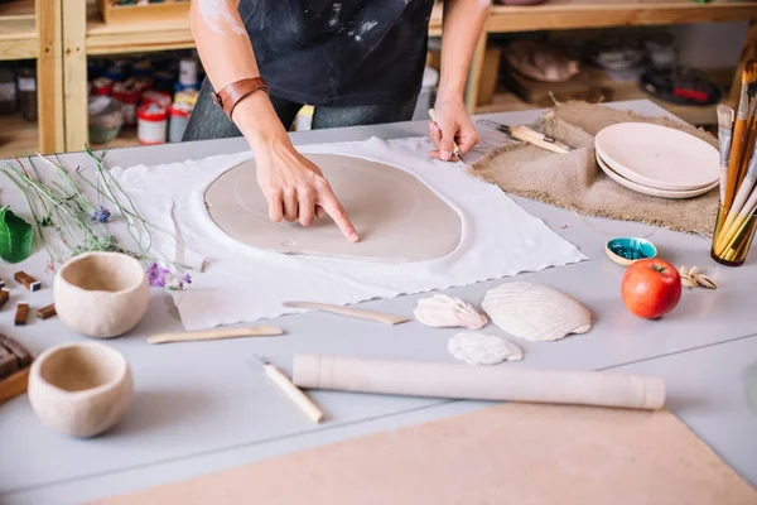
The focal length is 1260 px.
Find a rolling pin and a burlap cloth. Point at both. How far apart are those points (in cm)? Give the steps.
Rolling pin: pixel (478, 383), depth ≈ 131.6 cm
Burlap cloth: pixel (587, 176), depth ≈ 175.9 cm
Difference across the image ≈ 30.6 cm
Depth difference = 175.9 − 131.6 = 44.3 cm
Total distance = √(difference across the image² + depth difference²) = √(30.6² + 44.3²) = 53.8 cm
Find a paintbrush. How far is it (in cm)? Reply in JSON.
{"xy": [739, 134], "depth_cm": 155.5}
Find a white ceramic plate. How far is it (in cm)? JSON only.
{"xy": [659, 157], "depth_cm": 181.1}
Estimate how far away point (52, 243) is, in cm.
148.1
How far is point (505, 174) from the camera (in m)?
1.767
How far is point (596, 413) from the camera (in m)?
1.325
